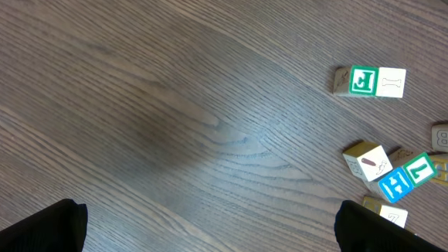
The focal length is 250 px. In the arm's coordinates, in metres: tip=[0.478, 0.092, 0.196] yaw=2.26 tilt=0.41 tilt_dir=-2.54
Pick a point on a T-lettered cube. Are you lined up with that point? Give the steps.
T-lettered cube: at (366, 157)
Where the gripper would land: (194, 147)
Error right in the image: about 0.186 m
Error up in the image: about -0.006 m
Image right, in the arm's axes = (cos(yaw), sin(yaw)) = (cos(2.26), sin(2.26)) = (-0.636, 0.772)
Image up, in the arm's axes = (-sin(yaw), cos(yaw)) = (-0.772, -0.636)
Move = error right * image right + error up * image up = 0.186 * (-0.636, 0.772) + (-0.006) * (-0.772, -0.636) = (-0.114, 0.147) m
Goal = tip + move = (0.478, 0.092) + (-0.114, 0.147) = (0.364, 0.239) m
Length of the move = sqrt((-0.114)^2 + 0.147^2) = 0.186 m
Lined up (within 0.02 m)? 0.186 >= 0.02, so no
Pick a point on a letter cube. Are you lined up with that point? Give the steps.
Letter cube: at (361, 81)
Where the gripper would land: (194, 147)
Error right in the image: about 0.175 m
Error up in the image: about 0.075 m
Image right, in the arm's axes = (cos(yaw), sin(yaw)) = (cos(2.26), sin(2.26)) = (-0.636, 0.772)
Image up, in the arm's axes = (-sin(yaw), cos(yaw)) = (-0.772, -0.636)
Move = error right * image right + error up * image up = 0.175 * (-0.636, 0.772) + 0.075 * (-0.772, -0.636) = (-0.169, 0.087) m
Goal = tip + move = (0.478, 0.092) + (-0.169, 0.087) = (0.309, 0.179) m
Length of the move = sqrt((-0.169)^2 + 0.087^2) = 0.190 m
Lined up (within 0.02 m)? 0.190 >= 0.02, so no
